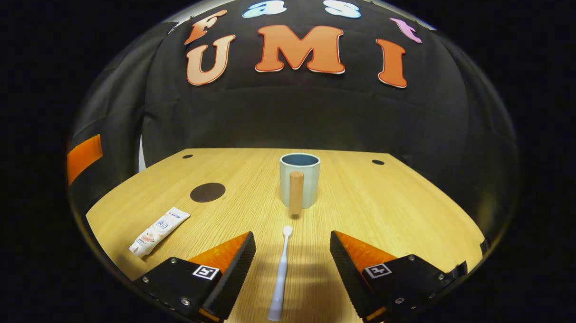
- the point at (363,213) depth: 0.249 meters.
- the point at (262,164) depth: 0.484 meters.
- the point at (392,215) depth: 0.231 meters.
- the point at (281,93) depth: 0.544 meters.
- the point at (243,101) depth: 0.569 meters.
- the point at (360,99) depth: 0.519 meters.
